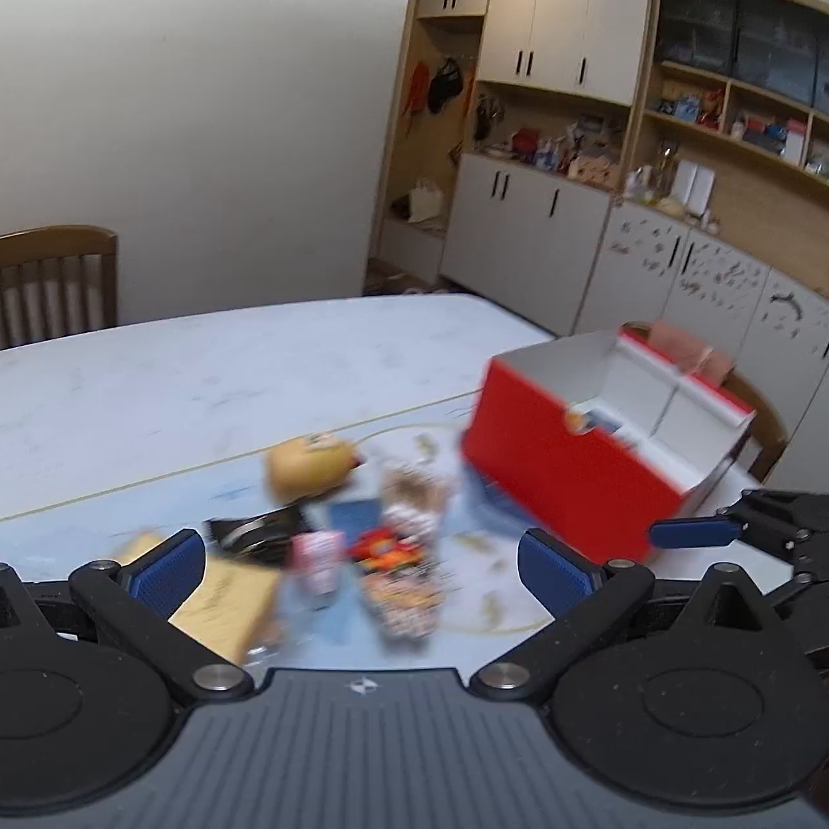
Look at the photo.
Vertical direction in the photo, the tan wrapped block at [224, 601] to the yellow plush toy: up.
Distance to the camera of the yellow plush toy, compared with the tan wrapped block at [224, 601]: farther.
Answer: to be horizontally centred in the photo, the tan wrapped block at [224, 601] moves right.
